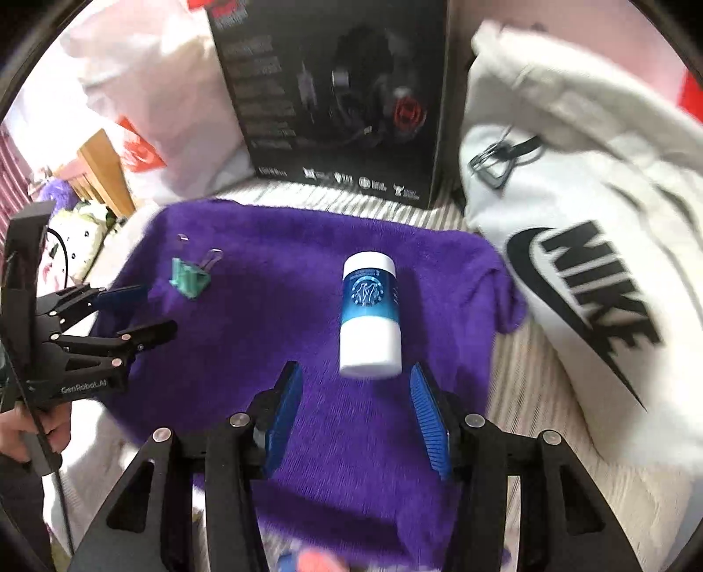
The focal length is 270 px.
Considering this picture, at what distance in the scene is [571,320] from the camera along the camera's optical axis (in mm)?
129

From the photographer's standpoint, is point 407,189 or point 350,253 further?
point 407,189

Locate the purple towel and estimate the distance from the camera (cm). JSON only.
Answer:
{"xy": [285, 272], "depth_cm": 21.4}

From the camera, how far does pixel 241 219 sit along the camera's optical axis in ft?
0.72

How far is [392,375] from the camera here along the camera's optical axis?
0.15 metres

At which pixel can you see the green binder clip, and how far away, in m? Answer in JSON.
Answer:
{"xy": [189, 280], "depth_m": 0.203}

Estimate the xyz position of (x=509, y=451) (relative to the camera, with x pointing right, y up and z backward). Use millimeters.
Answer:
(47, -47, -65)

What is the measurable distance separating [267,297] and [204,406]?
97 mm

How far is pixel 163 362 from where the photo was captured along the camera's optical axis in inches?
7.09

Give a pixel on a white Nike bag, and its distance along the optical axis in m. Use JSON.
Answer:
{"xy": [584, 264], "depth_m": 0.113}

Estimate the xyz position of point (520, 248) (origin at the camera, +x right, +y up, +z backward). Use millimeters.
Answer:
(111, 35, -158)

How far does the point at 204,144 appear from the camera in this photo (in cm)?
22.9

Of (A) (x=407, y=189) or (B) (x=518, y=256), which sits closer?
(B) (x=518, y=256)

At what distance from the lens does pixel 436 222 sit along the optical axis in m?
0.24

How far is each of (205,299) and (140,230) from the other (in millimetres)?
219

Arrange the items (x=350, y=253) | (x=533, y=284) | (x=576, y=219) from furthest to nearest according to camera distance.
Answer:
1. (x=350, y=253)
2. (x=533, y=284)
3. (x=576, y=219)

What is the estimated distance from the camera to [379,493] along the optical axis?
12.9 cm

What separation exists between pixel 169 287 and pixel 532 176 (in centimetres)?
31.9

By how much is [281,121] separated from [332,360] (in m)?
0.22

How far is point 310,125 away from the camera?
0.688 feet
